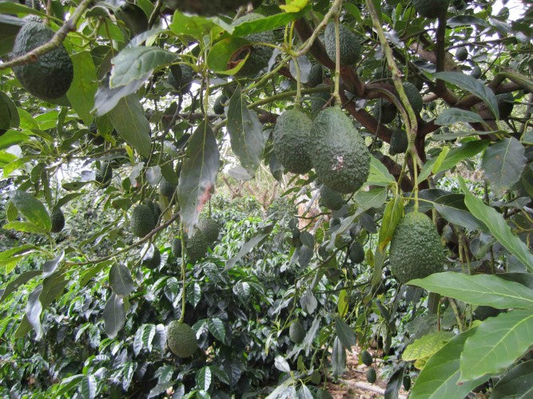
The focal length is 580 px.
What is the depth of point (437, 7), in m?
0.913
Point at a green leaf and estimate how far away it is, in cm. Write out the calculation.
Position in the image: (197, 173)
Edges: (187, 229), (207, 123)
Apparent span = √((207 - 187)² + (229 - 123)²) = 108 px
True span ≈ 13.9 cm
Distance from the camera = focal length · true span / apparent span = 580 · 13.9 / 108 = 74.6 cm
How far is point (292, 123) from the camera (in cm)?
72.9
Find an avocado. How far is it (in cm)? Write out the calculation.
Position in the image: (339, 152)
Edges: (326, 108), (351, 191)
Apparent span = √((351 - 326)² + (191 - 108)²) = 87 px
True span ≈ 10.2 cm
Distance from the camera = focal length · true span / apparent span = 580 · 10.2 / 87 = 68.0 cm
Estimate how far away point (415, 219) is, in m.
0.705
